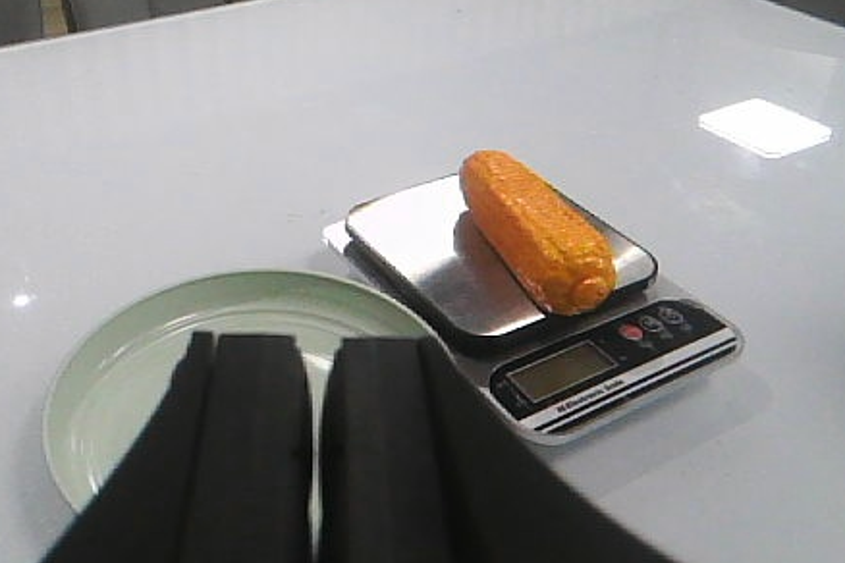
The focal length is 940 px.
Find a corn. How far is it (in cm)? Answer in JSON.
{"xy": [556, 253], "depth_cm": 47.0}
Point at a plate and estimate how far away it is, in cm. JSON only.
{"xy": [110, 386], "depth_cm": 47.2}
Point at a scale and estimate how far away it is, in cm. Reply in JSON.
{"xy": [560, 376], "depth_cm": 46.8}
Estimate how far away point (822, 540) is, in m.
0.414
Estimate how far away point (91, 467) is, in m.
0.428
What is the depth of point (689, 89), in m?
0.804
